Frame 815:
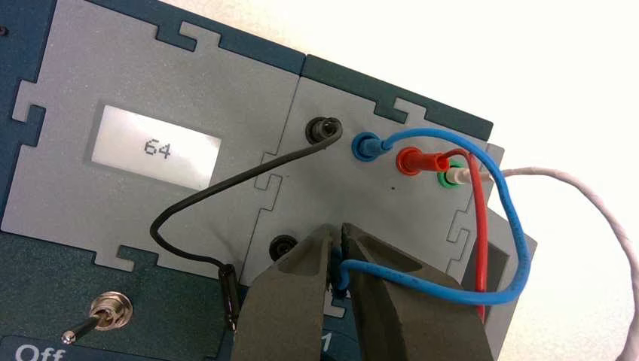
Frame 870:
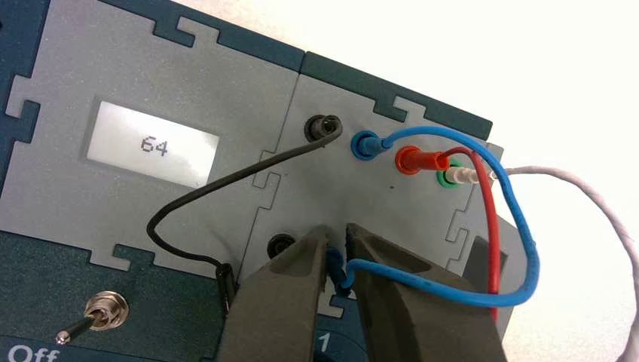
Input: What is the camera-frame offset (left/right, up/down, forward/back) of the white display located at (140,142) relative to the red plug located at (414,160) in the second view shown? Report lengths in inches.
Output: 4.7 inches to the left, 0.3 inches up, 0.4 inches back
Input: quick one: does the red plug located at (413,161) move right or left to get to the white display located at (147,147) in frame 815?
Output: left
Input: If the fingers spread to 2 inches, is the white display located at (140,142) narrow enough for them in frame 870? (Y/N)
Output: Y
